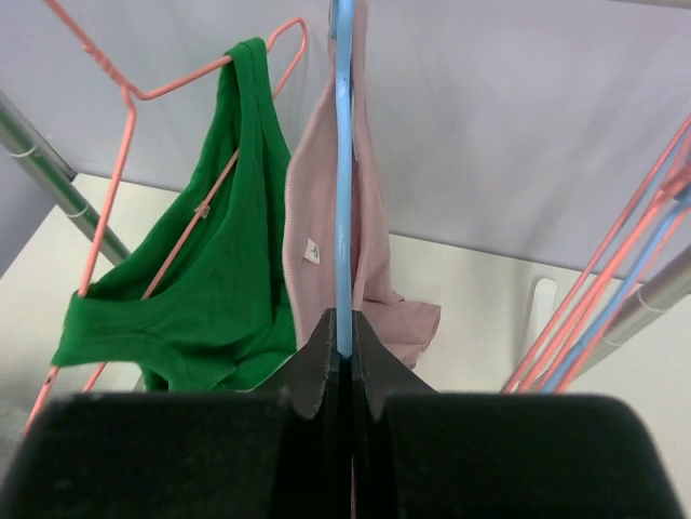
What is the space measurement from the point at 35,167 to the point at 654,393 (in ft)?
2.430

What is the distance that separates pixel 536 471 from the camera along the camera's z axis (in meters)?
0.030

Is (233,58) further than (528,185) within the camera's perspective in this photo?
No

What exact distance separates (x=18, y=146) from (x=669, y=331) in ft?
2.586

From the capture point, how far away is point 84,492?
0.096ft

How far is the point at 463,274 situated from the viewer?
25.57 inches

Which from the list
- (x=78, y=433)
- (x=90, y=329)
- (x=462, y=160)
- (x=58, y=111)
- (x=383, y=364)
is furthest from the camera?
(x=58, y=111)

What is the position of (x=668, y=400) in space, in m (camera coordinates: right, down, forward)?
(0.419, 0.179, 0.548)

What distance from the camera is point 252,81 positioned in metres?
0.338

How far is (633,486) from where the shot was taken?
0.029 m

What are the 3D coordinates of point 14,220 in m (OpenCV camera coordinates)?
(-0.573, -0.076, 0.714)

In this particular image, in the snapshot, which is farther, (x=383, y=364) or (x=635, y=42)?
(x=635, y=42)

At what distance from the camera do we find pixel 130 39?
483mm

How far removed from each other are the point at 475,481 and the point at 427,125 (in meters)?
0.496

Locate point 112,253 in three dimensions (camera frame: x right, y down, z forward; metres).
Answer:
(-0.261, -0.012, 0.463)

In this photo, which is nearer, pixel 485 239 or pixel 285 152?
pixel 285 152

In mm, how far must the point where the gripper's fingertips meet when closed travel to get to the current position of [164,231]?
226

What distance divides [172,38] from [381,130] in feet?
0.842

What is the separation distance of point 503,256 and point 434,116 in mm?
285

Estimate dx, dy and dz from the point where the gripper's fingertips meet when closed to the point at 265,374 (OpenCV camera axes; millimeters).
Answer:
(-111, 127, 411)

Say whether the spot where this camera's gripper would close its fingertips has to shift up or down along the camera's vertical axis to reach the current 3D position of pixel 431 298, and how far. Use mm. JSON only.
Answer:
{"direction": "down", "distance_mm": 32}

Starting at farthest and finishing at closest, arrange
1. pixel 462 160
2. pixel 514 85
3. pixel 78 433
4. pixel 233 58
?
pixel 462 160, pixel 514 85, pixel 233 58, pixel 78 433

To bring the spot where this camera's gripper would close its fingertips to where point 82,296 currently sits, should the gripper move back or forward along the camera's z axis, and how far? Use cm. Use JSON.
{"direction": "forward", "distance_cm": 10.7}

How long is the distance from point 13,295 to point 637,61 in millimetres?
855

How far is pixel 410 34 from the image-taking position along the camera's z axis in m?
0.397

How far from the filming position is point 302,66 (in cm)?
45.5

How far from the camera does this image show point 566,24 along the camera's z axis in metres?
0.355
